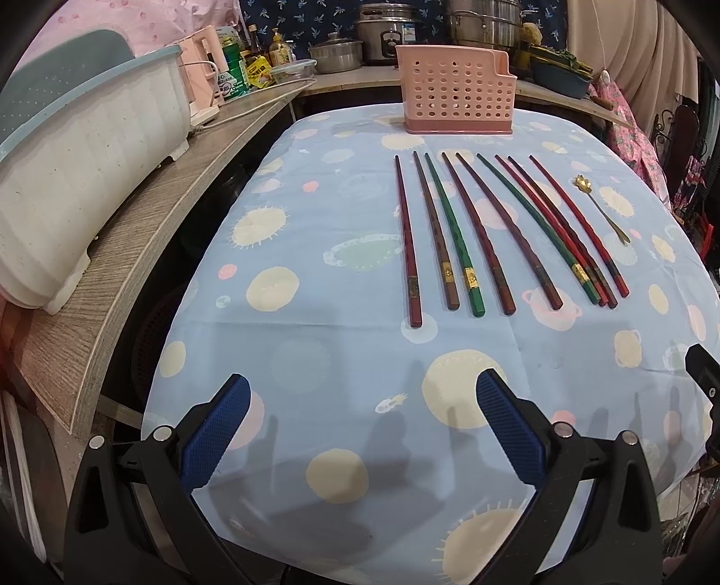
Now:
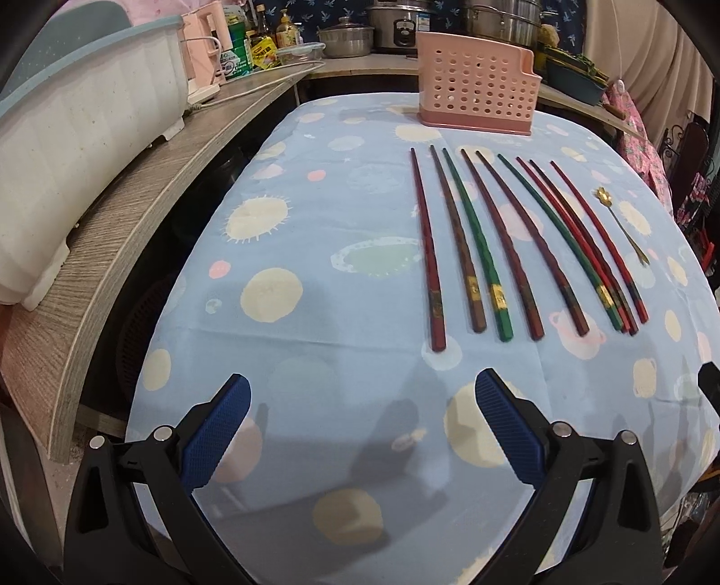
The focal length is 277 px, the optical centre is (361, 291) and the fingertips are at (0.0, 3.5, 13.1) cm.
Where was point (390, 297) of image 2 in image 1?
[374, 284]
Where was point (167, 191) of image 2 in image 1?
[179, 205]
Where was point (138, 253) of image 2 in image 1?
[156, 258]
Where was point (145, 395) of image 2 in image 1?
[162, 382]
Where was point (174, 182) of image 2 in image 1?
[185, 198]
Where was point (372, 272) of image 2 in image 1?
[358, 264]
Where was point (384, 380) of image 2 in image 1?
[368, 353]
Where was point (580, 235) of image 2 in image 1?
[555, 221]
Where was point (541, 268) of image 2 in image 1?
[514, 252]
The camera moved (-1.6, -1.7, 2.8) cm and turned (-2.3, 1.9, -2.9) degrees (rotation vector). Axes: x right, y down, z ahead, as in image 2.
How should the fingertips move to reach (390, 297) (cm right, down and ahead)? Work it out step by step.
Match in image 1: (374, 284)
Lens distortion: small
Corrected for the turn = (374, 284) rotated by (2.3, -1.9, 2.9) degrees = (365, 273)
Parallax in x = 365 - 390 = -25 px
Pixels from centre = 365 - 361 = 4 px
Depth = (focal length * move right - pixels from centre * move ahead) / parallax = (277 * (-1.6) - 4 * 2.8) / (-25) = (-443.2 - 11.2) / (-25) = -454.4 / (-25) = 18.2 cm
Right of the camera = (x - centre x) * depth / focal length = (390 - 361) * 18.2 / 277 = 1.9 cm
Down from the camera = (y - centre y) * depth / focal length = (297 - 291) * 18.2 / 277 = 0.4 cm
From the fingertips = (right, down, depth) - fingertips = (1.9, 0.4, 18.2) - (0.0, 3.5, 13.1) = (1.9, -3.1, 5.1) cm
Between the fingers? no
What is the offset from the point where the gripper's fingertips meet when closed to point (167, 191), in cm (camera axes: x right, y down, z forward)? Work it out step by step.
Match in image 1: (179, 205)
Lens distortion: too large to triangulate
Estimated depth ~ 18.0 cm
Right of the camera ~ -16.3 cm
Down from the camera ~ -8.4 cm
From the fingertips = (right, down, depth) - fingertips = (-16.3, -8.4, 18.0) - (0.0, 3.5, 13.1) = (-16.3, -11.9, 4.9) cm
Between the fingers? no
